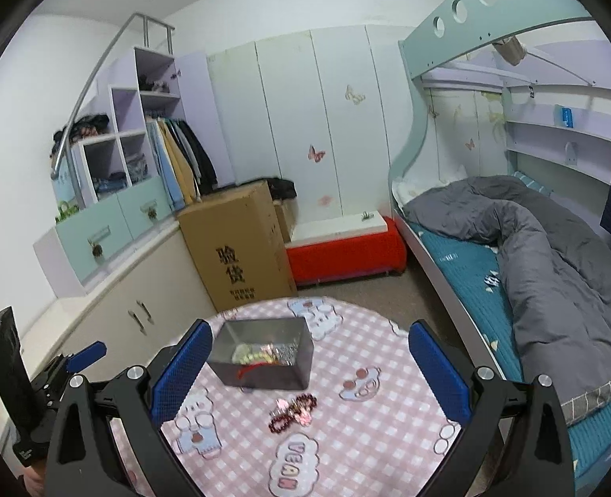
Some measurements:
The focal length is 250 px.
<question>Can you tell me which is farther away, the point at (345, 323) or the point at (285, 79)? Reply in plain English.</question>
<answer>For the point at (345, 323) versus the point at (285, 79), the deeper object is the point at (285, 79).</answer>
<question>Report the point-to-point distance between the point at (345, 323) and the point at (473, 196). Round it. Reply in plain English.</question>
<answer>The actual distance between the point at (345, 323) and the point at (473, 196) is close to 1.3m.</answer>
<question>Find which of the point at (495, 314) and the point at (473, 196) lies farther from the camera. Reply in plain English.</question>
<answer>Of the two, the point at (495, 314) and the point at (473, 196), the farther is the point at (473, 196).</answer>
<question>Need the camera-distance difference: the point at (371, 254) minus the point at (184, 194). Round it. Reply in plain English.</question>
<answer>The distance from the camera to the point at (371, 254) minus the distance to the point at (184, 194) comes out to 0.3m.</answer>
